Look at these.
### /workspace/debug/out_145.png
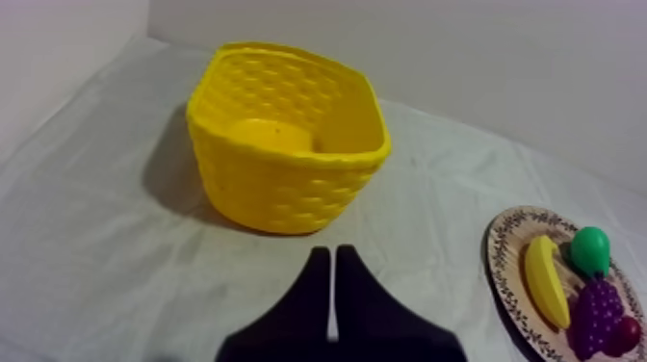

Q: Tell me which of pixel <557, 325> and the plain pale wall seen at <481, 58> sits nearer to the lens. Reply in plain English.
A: When pixel <557, 325> and the plain pale wall seen at <481, 58> are compared by distance to the camera, the closer is pixel <557, 325>.
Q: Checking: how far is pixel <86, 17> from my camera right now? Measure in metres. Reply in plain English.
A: The image puts pixel <86, 17> at a depth of 0.422 m.
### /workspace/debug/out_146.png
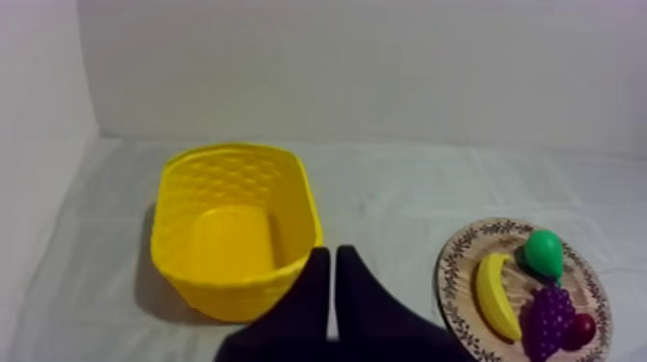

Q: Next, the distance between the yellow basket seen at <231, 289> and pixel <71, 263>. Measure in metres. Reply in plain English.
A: The real-world distance between the yellow basket seen at <231, 289> and pixel <71, 263> is approximately 0.295 m.
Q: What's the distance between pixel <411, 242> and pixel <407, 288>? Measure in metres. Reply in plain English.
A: Pixel <411, 242> and pixel <407, 288> sit about 0.090 m from each other.
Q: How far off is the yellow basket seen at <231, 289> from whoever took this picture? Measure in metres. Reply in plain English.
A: The distance from the camera to the yellow basket seen at <231, 289> is 0.354 m.
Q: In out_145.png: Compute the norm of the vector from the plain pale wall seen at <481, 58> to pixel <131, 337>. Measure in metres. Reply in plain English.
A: Pixel <131, 337> lies at a distance from the plain pale wall seen at <481, 58> of about 0.697 m.
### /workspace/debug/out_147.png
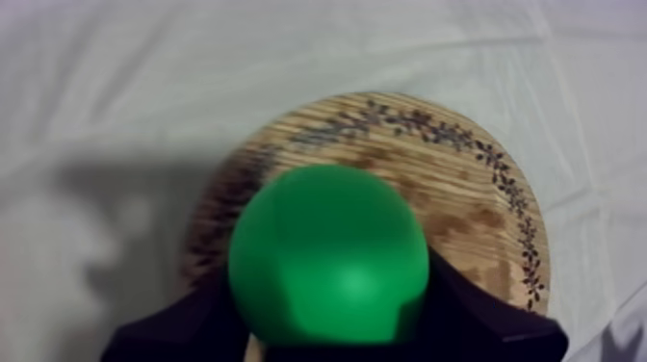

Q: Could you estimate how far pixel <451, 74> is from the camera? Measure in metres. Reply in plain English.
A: The distance from the camera to pixel <451, 74> comes out to 0.313 m.
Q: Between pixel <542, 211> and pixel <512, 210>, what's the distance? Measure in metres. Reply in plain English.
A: The distance from pixel <542, 211> to pixel <512, 210> is 0.052 m.
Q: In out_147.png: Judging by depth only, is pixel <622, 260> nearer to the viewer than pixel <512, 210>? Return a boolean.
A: false
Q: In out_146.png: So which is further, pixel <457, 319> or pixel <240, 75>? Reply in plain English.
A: For pixel <457, 319> versus pixel <240, 75>, the deeper object is pixel <240, 75>.
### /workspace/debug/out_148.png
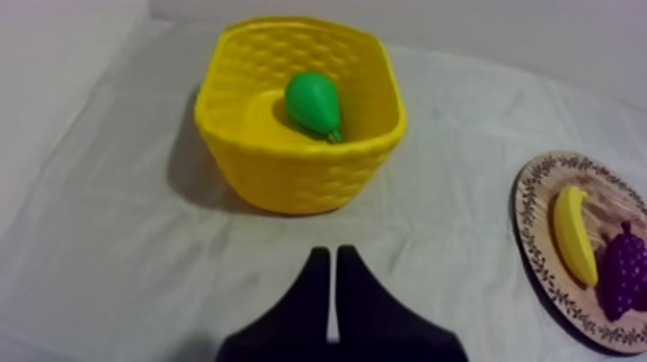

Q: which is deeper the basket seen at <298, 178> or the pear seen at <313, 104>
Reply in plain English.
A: Ranking the basket seen at <298, 178> and the pear seen at <313, 104> by depth, the farther comes out as the pear.
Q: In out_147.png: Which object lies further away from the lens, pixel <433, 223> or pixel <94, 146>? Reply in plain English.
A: Seen from the camera, of pixel <433, 223> and pixel <94, 146> the further one is pixel <433, 223>.
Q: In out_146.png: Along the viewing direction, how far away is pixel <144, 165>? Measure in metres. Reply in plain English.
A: Measured from the camera, pixel <144, 165> is 0.634 m away.
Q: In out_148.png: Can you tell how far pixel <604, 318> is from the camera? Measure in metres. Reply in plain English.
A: The camera is separated from pixel <604, 318> by 0.322 m.
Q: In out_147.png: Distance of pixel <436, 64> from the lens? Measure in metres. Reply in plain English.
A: Pixel <436, 64> has a depth from the camera of 0.311 m.
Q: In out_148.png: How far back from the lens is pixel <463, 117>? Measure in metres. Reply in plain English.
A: Along the camera's viewing axis, pixel <463, 117> is 0.528 m out.
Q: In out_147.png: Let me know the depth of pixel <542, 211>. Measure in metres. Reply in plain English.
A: Pixel <542, 211> sits 0.323 m from the camera.
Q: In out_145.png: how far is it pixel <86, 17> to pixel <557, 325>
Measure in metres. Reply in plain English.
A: The 3D distance between pixel <86, 17> and pixel <557, 325> comes to 0.750 m.
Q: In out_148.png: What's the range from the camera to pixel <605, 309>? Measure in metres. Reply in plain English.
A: The scene depth at pixel <605, 309> is 0.328 m.
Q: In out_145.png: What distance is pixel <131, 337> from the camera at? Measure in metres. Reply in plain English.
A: The depth of pixel <131, 337> is 0.244 m.
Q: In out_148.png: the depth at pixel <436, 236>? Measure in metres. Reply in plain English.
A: Relative to the camera, pixel <436, 236> sits at a depth of 0.385 m.
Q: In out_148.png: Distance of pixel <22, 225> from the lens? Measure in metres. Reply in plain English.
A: The distance from the camera to pixel <22, 225> is 0.320 m.
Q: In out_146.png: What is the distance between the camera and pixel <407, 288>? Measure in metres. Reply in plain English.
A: The image puts pixel <407, 288> at a depth of 0.499 m.
